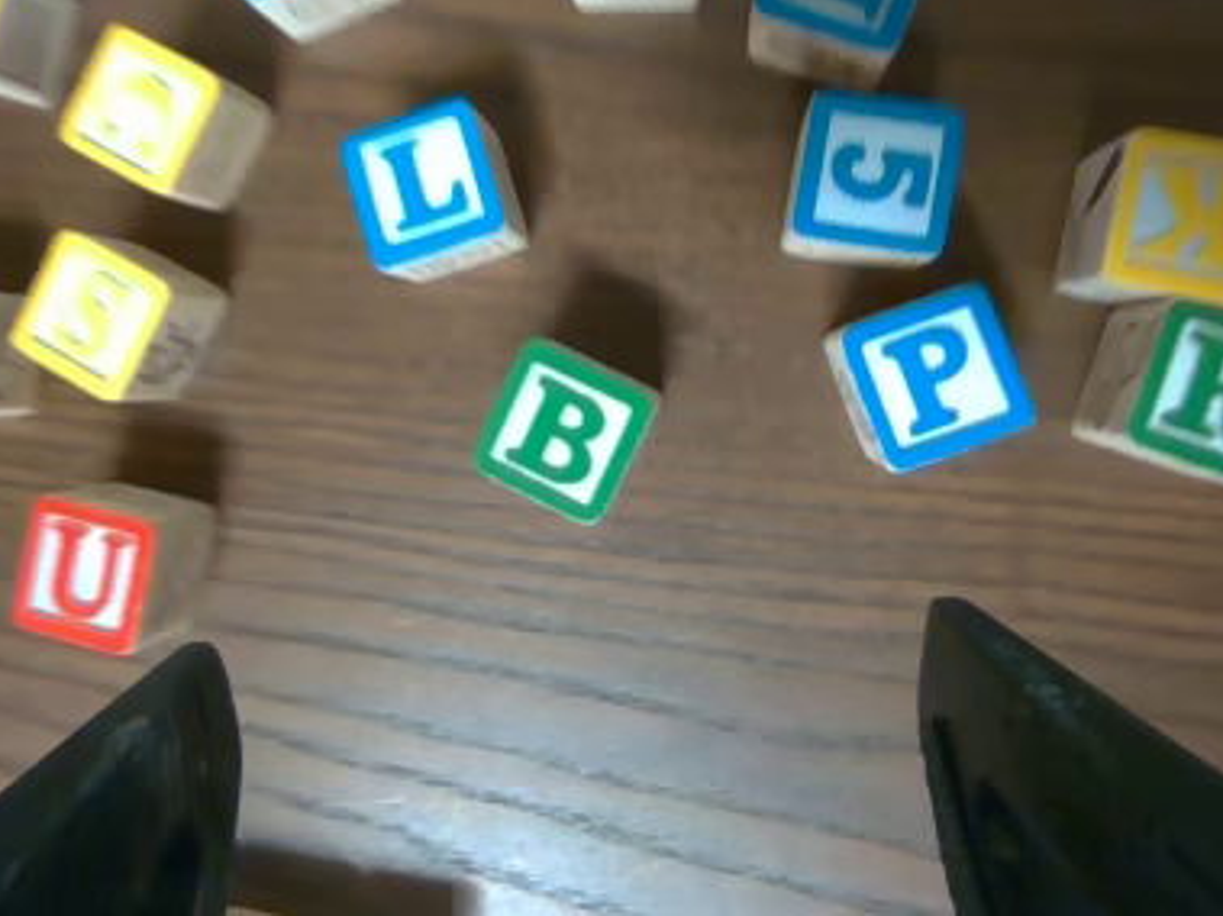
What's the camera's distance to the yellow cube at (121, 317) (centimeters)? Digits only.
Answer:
23.4
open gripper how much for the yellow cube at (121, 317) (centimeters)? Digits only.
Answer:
4.0
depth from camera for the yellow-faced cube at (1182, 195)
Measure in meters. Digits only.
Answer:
0.200
